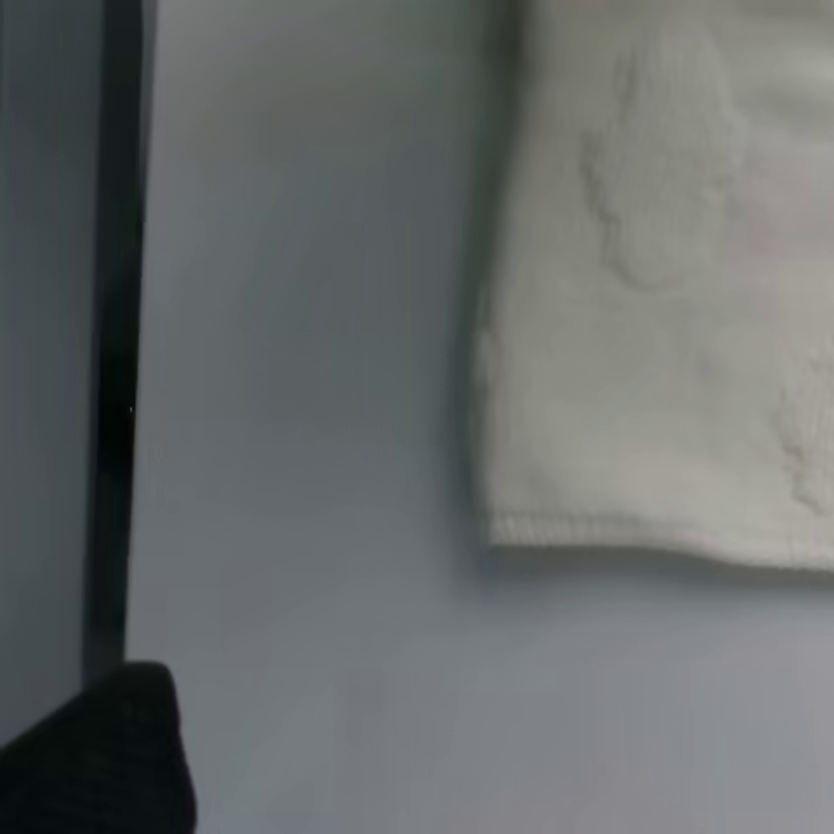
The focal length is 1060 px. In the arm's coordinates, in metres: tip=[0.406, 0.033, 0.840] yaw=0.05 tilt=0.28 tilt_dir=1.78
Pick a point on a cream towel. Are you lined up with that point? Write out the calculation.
Cream towel: pixel (796, 322)
Going straight down, the gripper lands at: (579, 507)
Gap right in the image ≈ 0.044 m
Gap up in the image ≈ 0.038 m
Image right, in the arm's axes = (cos(yaw), sin(yaw)) = (cos(0.05), sin(0.05)) = (0.999, 0.050)
Image up, in the arm's axes = (-sin(yaw), cos(yaw)) = (-0.050, 0.999)
Move = gap right * image right + gap up * image up = 0.044 * (0.999, 0.050) + 0.038 * (-0.050, 0.999) = (0.042, 0.040) m
Target = tip + move = (0.406, 0.033) + (0.042, 0.040) = (0.448, 0.073) m
Distance to move = sqrt(0.042^2 + 0.040^2) = 0.058 m
Lined up (within 0.02 m)? 0.058 >= 0.02, so no
